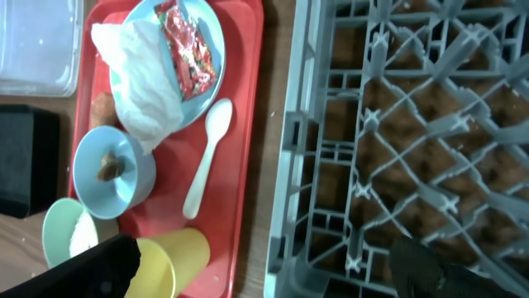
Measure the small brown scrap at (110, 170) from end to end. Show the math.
Actual size ≈ 3.5 cm
Edges: (108, 180), (114, 155)
Size in the image = sqrt((114 - 108)^2 + (180 - 155)^2) = 26 px
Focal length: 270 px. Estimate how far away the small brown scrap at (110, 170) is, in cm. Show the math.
Depth = focal length * actual size / size in the image = 270 * 3.5 / 26 = 36.3 cm
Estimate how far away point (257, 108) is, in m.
0.318
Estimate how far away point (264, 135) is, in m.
0.315
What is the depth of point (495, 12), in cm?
22.2
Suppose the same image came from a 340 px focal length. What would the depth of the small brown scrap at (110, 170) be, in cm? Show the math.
Depth = focal length * actual size / size in the image = 340 * 3.5 / 26 = 45.8 cm
